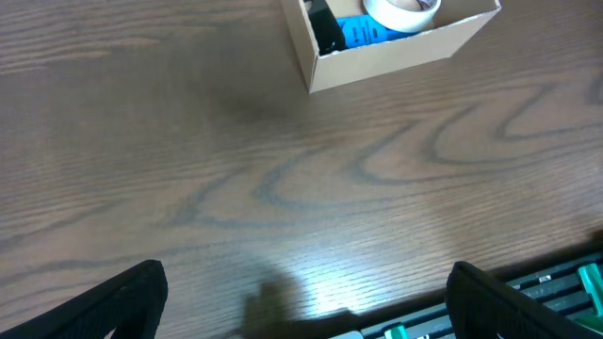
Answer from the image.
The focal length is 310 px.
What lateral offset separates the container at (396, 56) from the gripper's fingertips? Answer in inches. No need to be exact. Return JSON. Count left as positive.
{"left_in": -4}
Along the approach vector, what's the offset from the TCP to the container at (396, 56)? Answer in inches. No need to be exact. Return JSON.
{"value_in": 11}
